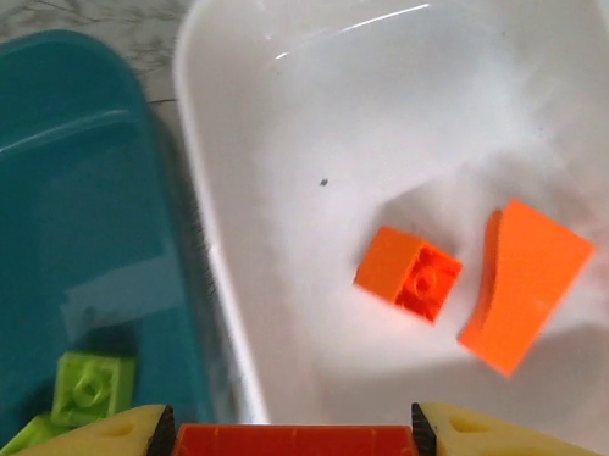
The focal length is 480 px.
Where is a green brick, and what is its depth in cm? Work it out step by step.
Pixel: (93, 390)
Opposite edges: (55, 387), (132, 394)
Span in pixels = √((132 − 55)² + (394 − 387)²) = 77 px
True span ≈ 3.7 cm
Distance from the camera = focal length × true span / span in pixels = 480 × 3.7 / 77 = 23.1 cm
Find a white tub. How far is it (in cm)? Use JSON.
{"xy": [408, 92], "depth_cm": 23.9}
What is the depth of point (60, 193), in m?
0.271
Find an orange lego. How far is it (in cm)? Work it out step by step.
Pixel: (405, 271)
Opposite edges: (368, 251), (448, 293)
Span in pixels = √((448 − 368)² + (293 − 251)²) = 90 px
True span ≈ 4.1 cm
Distance from the camera = focal length × true span / span in pixels = 480 × 4.1 / 90 = 21.9 cm
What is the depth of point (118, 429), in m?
0.080
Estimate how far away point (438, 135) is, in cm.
23.6
